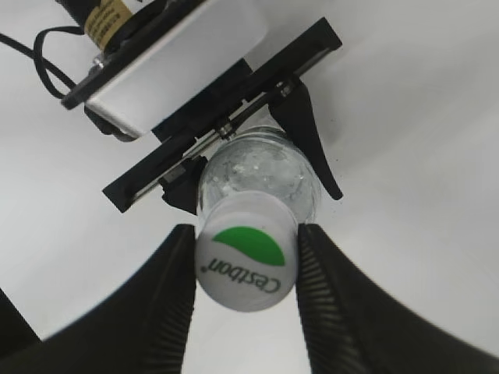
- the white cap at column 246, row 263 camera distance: 3.9 inches.
